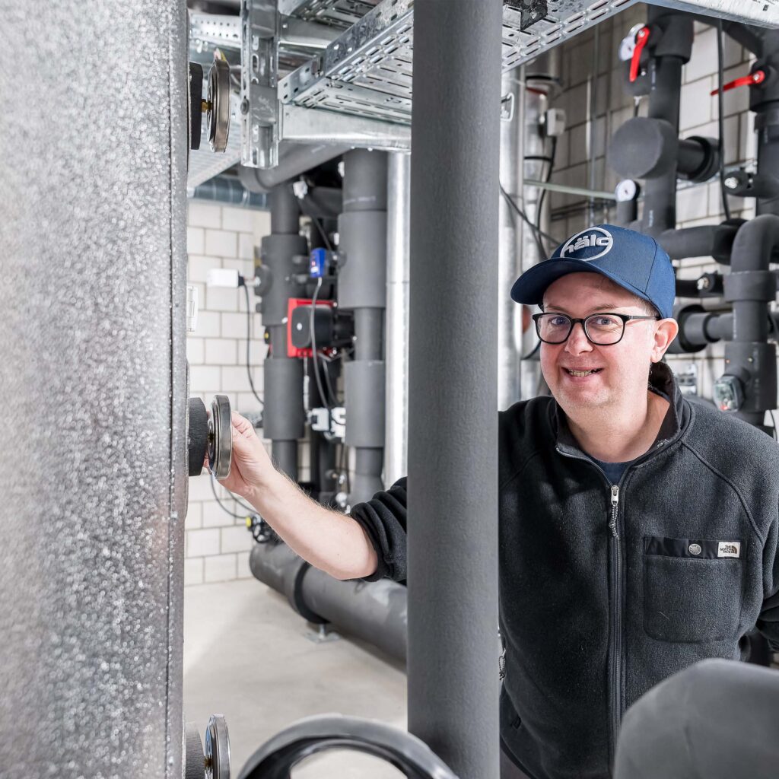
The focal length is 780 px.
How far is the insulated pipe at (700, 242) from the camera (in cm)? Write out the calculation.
Endpoints: (657, 238), (742, 223)
Actual span ≈ 33.1 cm
Apparent span = √((742 − 657)² + (238 − 223)²) = 86 px
Depth = focal length × actual span / apparent span = 780 × 33.1 / 86 = 300.2 cm
